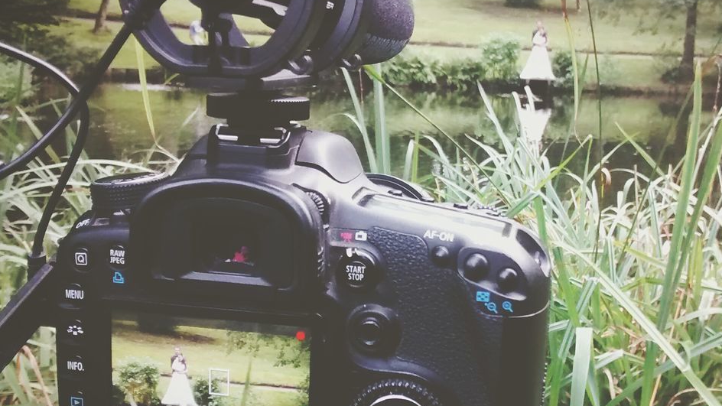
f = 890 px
Work out how far the black camera body is from the camera's viewpoint.
(A) 26.1 centimetres (B) 76.3 centimetres (C) 44.6 centimetres
-> A
Could you tell me how far apart the black camera body at (301, 329) and point (353, 405) really are?
(A) 4.8 centimetres (B) 8.6 centimetres (C) 2.7 centimetres
-> C
Please report the distance between the lens and point (259, 193).
(A) 13.2 centimetres (B) 24.9 centimetres
-> B
Can you tell how far point (313, 307) is from the camera?
(A) 26.0 centimetres (B) 53.7 centimetres (C) 12.6 centimetres
-> A
Say how far point (226, 306) is from point (313, 307).
(A) 1.4 centimetres (B) 2.6 centimetres
-> B
Let me know the depth of point (353, 405).
(A) 26.2 centimetres (B) 60.7 centimetres (C) 39.9 centimetres (D) 92.2 centimetres
-> A
